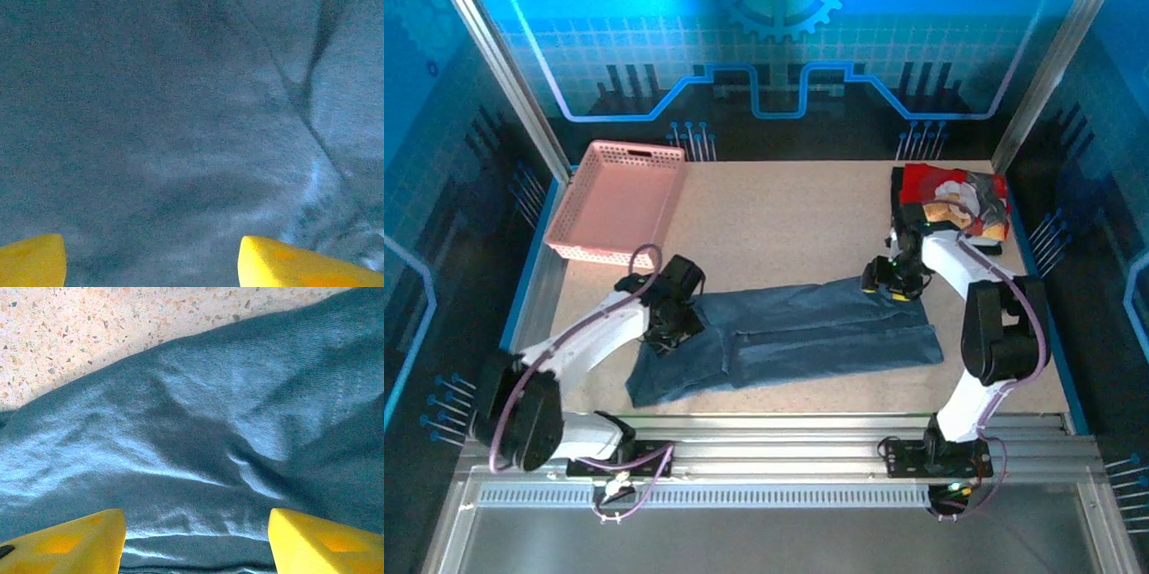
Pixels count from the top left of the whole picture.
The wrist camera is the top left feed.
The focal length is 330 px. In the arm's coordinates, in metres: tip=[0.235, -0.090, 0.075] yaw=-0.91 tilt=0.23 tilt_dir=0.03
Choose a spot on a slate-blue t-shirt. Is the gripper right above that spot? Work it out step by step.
Slate-blue t-shirt: at (130, 97)
Going straight down, the gripper lands at: (133, 166)
Error right in the image ~ -0.001 m
Error up in the image ~ 0.033 m
Image right, in the arm's axes = (cos(yaw), sin(yaw)) = (cos(-0.91), sin(-0.91)) = (0.614, -0.790)
Image up, in the arm's axes = (-sin(yaw), cos(yaw)) = (0.790, 0.614)
Move = error right * image right + error up * image up = -0.001 * (0.614, -0.790) + 0.033 * (0.790, 0.614) = (0.025, 0.021) m
Target = tip + move = (0.235, -0.090) + (0.025, 0.021) = (0.260, -0.069) m
Length of the move = sqrt(0.025**2 + 0.021**2) = 0.033 m
Lined up (within 0.02 m)? 0.033 >= 0.02, so no
